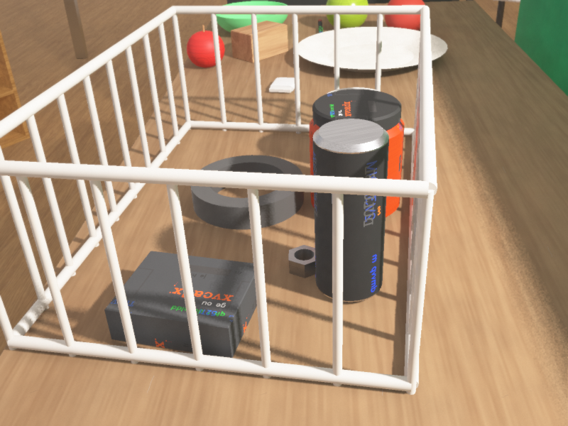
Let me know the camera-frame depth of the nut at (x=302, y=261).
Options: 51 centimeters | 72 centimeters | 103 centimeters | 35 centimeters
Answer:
51 centimeters
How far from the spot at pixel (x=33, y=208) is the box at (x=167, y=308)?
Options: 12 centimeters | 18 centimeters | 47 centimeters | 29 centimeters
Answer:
12 centimeters
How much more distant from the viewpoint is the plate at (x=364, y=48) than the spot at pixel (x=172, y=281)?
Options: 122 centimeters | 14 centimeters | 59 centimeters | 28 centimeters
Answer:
59 centimeters
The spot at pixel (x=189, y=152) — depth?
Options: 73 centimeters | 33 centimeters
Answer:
73 centimeters
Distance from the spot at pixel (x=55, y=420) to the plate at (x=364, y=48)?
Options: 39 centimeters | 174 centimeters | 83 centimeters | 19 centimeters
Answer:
83 centimeters
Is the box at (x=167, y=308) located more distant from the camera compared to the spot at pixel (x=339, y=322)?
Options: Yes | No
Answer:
Yes
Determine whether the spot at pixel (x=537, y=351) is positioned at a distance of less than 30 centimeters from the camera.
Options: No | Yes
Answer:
No
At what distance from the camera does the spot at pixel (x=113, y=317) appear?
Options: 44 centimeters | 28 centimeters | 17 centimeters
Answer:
44 centimeters
